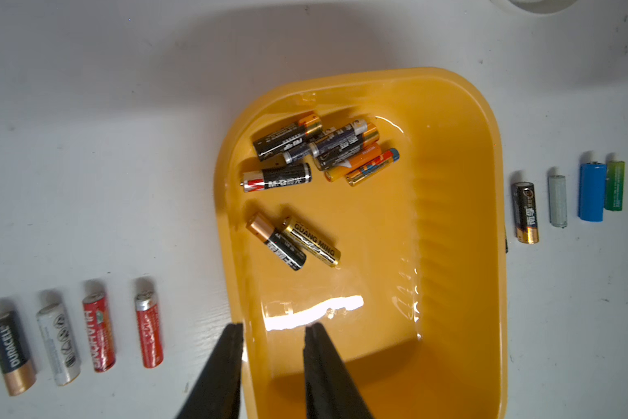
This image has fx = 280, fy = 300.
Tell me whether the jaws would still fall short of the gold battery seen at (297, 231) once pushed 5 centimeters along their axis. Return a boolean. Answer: True
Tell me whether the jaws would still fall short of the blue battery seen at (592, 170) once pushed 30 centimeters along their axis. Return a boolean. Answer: False
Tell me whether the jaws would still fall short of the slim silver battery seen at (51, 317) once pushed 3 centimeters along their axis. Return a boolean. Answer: True
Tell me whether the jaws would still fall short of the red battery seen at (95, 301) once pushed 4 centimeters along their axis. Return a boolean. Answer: True
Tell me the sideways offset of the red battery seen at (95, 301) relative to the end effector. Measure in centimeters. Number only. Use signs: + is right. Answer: -11.8
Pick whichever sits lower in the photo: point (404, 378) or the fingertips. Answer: Point (404, 378)
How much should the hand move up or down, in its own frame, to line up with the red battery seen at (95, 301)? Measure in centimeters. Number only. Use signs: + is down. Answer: 6.1
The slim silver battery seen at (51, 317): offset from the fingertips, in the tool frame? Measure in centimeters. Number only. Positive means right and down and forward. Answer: -14.4, 6.6, 5.7
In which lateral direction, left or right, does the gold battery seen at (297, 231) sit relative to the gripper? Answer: right
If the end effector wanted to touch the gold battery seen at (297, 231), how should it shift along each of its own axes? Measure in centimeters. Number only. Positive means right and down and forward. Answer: 1.5, 3.2, 9.7
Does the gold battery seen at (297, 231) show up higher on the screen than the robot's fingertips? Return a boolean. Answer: True
